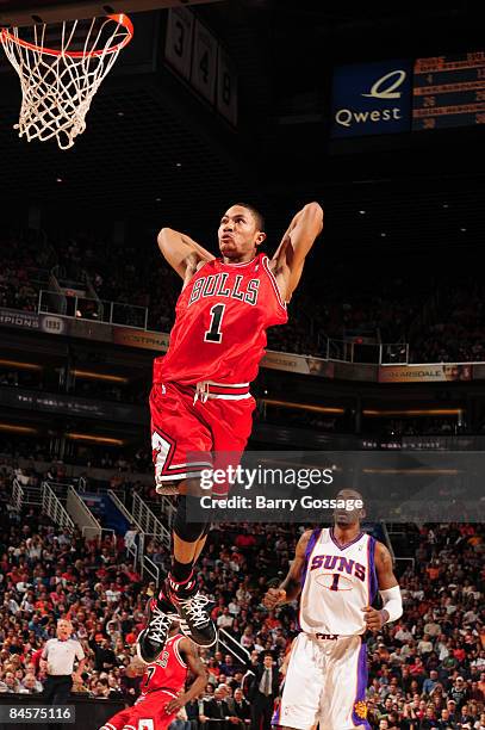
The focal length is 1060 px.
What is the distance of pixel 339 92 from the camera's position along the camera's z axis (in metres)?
25.1

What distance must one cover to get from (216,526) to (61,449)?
348 inches

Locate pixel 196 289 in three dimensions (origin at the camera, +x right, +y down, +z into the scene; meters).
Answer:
(-0.28, -0.46, 6.45)

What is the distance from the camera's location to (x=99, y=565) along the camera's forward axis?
22.5 metres

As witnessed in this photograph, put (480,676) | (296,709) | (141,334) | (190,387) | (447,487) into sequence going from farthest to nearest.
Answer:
(141,334) → (447,487) → (480,676) → (296,709) → (190,387)

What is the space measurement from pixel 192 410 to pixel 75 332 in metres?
23.7

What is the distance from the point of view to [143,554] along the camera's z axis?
2414cm

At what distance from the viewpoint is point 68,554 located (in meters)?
22.5

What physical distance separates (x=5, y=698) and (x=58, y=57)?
7936 mm

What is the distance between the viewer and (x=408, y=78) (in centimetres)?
2433

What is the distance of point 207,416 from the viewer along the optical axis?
6.21 meters

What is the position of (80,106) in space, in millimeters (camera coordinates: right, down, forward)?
(-1376, -2190, 9039)

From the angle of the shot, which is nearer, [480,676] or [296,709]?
[296,709]

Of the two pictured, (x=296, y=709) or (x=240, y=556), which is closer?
(x=296, y=709)

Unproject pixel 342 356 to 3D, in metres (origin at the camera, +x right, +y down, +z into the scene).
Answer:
(3.05, -0.27, 32.47)

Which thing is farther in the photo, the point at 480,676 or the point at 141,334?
the point at 141,334

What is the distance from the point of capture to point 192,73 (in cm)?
2308

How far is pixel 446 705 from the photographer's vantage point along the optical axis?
16203mm

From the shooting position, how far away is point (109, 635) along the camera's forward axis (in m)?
18.6

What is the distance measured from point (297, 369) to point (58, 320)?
7.23 meters

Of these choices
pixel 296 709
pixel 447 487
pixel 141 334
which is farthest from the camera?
pixel 141 334

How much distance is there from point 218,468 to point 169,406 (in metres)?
0.46

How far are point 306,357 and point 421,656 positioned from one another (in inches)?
567
